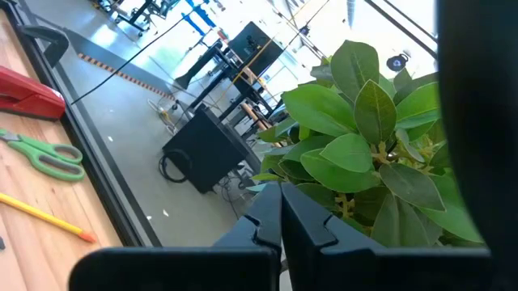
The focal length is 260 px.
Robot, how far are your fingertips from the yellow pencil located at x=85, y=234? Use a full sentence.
The straight-line distance between the gripper tips and the yellow pencil located at x=85, y=234 is 14 in.
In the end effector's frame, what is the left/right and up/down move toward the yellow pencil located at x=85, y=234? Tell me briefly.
It's 10 in to the left and 7 in down.
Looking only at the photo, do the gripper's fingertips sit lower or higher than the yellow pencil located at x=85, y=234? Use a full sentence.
In the photo, the gripper's fingertips appear higher than the yellow pencil located at x=85, y=234.
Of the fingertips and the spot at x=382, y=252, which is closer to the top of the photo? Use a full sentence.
The fingertips are nearer the top of the photo than the spot at x=382, y=252.
